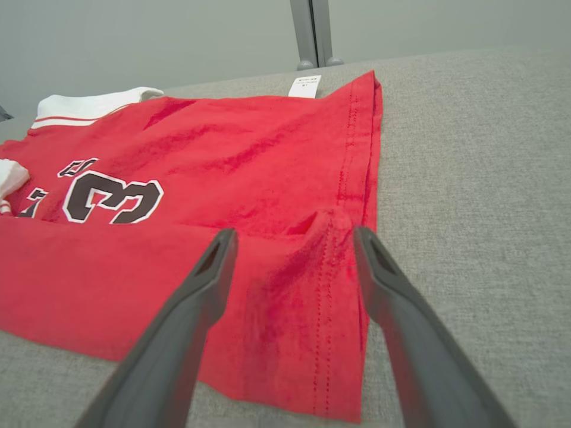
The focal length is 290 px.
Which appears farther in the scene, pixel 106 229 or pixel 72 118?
pixel 72 118

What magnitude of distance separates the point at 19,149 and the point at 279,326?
0.379 metres

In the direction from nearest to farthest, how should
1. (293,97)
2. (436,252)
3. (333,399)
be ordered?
1. (333,399)
2. (436,252)
3. (293,97)

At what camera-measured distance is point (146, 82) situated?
2.508 feet

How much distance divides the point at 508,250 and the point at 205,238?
6.23 inches

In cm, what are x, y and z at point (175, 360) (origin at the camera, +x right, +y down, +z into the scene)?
(-2.3, 3.1, 6.2)

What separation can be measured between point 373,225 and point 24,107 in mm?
1163

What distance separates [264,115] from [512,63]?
0.779 ft

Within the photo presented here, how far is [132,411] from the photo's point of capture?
0.170 feet

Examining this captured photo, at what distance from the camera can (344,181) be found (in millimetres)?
189

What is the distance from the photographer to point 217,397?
13.3cm

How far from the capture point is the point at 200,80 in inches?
28.99

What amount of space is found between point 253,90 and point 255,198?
189 millimetres

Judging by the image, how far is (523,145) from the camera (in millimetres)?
191

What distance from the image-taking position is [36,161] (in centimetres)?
29.4

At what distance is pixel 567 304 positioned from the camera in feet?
0.418

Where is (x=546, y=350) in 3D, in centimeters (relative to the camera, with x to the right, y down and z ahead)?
(10.9, 5.7, 11.9)

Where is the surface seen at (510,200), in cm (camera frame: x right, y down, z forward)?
(12.9, -0.8, 16.6)

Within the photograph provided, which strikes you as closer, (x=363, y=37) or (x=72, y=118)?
(x=72, y=118)

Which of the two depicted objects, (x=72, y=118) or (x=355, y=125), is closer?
(x=355, y=125)

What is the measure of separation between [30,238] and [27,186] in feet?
0.322

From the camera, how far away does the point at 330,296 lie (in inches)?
5.52

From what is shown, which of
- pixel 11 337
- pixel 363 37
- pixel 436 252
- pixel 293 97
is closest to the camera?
pixel 436 252
